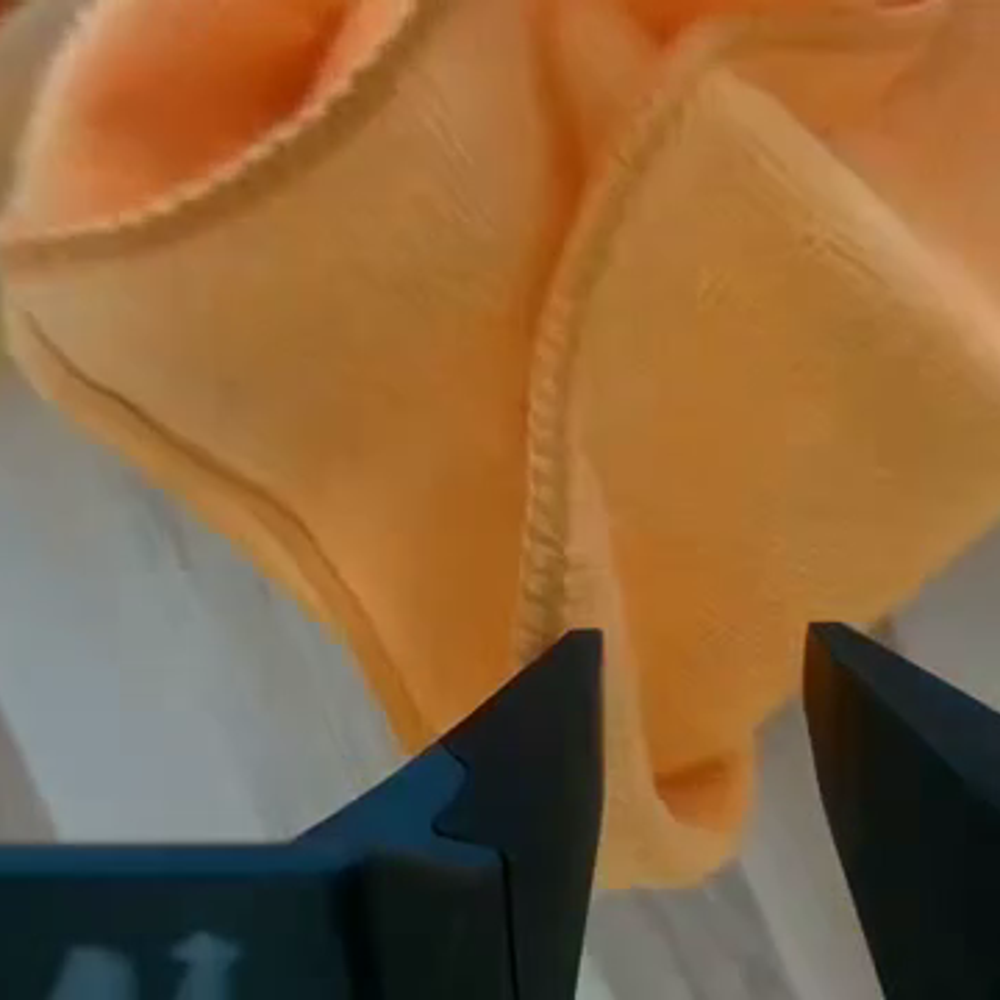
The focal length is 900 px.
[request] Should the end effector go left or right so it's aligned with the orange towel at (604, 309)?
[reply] Left, no doubt.
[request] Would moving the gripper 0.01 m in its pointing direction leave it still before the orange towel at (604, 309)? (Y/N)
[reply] Y
